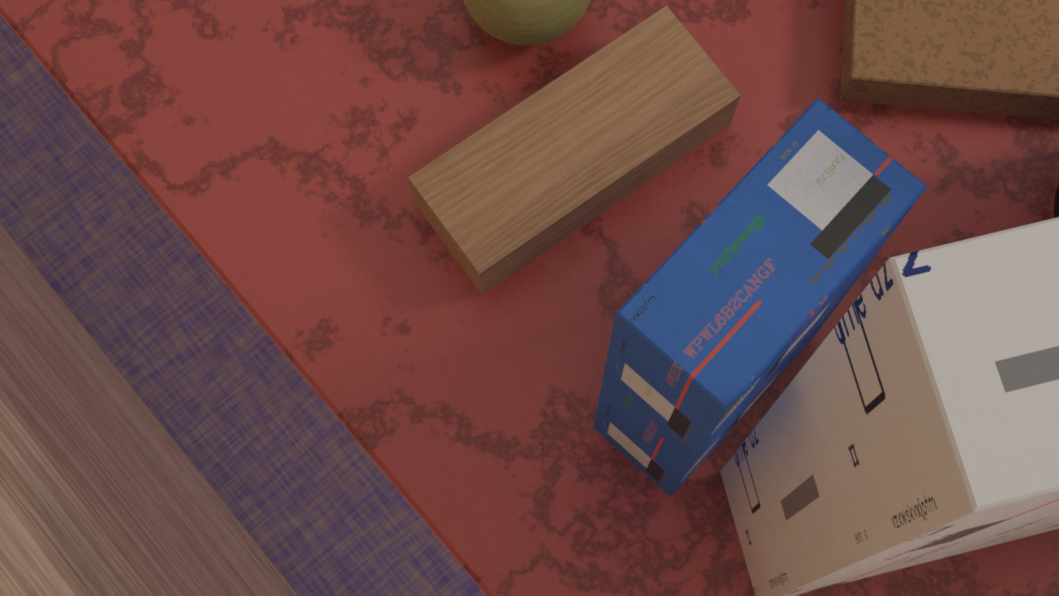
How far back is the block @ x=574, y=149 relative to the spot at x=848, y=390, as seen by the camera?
Approximately 22.5 cm
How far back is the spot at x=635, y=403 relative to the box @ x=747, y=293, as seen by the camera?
Approximately 7.3 cm
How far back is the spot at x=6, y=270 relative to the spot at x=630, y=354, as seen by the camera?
Approximately 67.2 cm
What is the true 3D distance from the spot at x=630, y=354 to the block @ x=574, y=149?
Approximately 16.4 cm
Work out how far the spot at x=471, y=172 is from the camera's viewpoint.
Approximately 56.9 cm
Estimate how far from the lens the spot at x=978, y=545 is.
Approximately 50.3 cm
